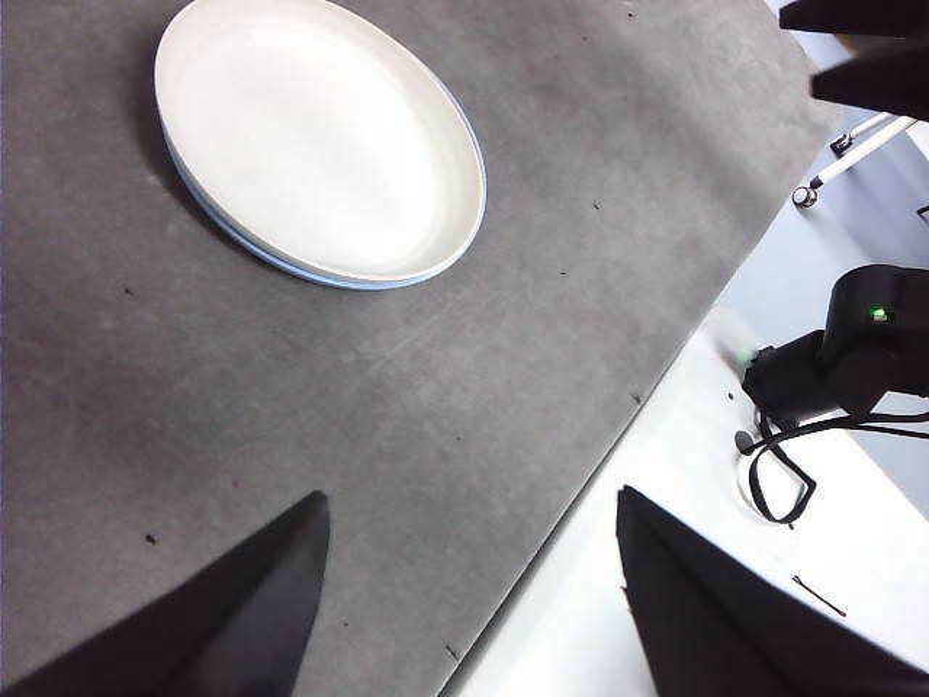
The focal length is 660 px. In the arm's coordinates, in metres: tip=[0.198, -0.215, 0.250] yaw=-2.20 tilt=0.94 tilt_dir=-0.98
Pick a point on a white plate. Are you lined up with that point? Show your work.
White plate: pixel (321, 138)
Spot straight below the gripper: (266, 629)
Error right in the image ≈ -0.011 m, after correcting for the viewing angle (in raw pixels, the point is right of the landing spot)
Error up in the image ≈ 0.285 m
Image right, in the arm's axes = (cos(yaw), sin(yaw)) = (cos(-2.20), sin(-2.20)) = (-0.589, -0.808)
Image up, in the arm's axes = (-sin(yaw), cos(yaw)) = (0.808, -0.589)
Move = error right * image right + error up * image up = -0.011 * (-0.589, -0.808) + 0.285 * (0.808, -0.589) = (0.237, -0.159) m
Target = tip + move = (0.198, -0.215) + (0.237, -0.159) = (0.435, -0.374) m
Distance to move = sqrt(0.237^2 + (-0.159)^2) = 0.285 m
Lined up (within 0.02 m)? 0.285 >= 0.02, so no
